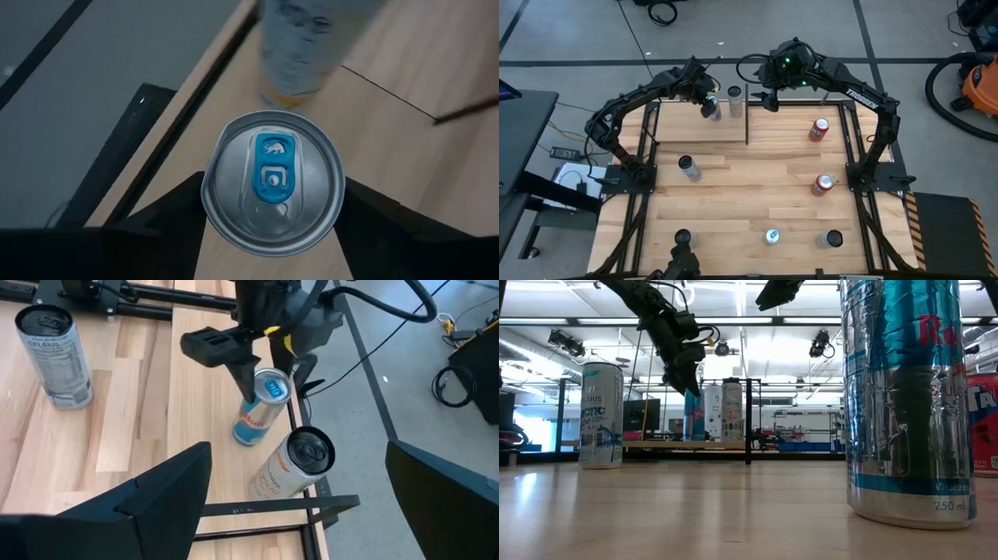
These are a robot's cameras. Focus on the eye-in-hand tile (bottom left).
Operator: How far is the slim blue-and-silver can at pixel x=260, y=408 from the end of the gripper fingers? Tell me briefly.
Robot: Approximately 26.1 centimetres.
